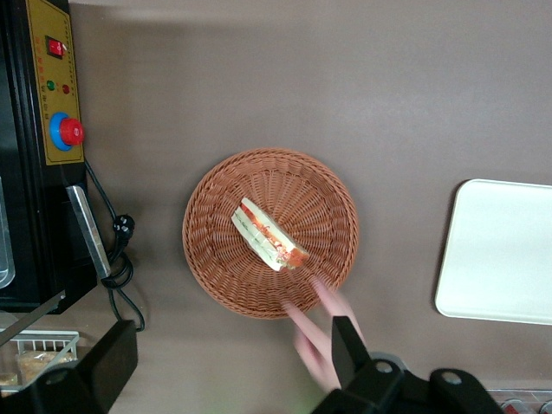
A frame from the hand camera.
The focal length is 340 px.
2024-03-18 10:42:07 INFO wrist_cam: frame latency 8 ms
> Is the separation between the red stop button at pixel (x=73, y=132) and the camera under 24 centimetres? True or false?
False.
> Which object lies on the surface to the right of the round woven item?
A pale, rectangular tray with rounded corners lies to its right.
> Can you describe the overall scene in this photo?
A round wicker basket with a wrapped sandwich in it sits in the middle of a plain greyish surface. A black machine with a yellow control panel and a black cable is on the left, with a white wire basket below it, and a pale tray is on the right. Black gripper parts with pink fingers reach in from the bottom.
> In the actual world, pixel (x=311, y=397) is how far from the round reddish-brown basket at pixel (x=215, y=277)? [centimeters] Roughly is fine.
33 centimetres.
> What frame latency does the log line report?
The log line reports a frame latency of 8 ms.
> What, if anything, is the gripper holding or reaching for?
The gripper does not appear to be gripping anything, but its pink fingers reach to the near edge of the wicker basket.
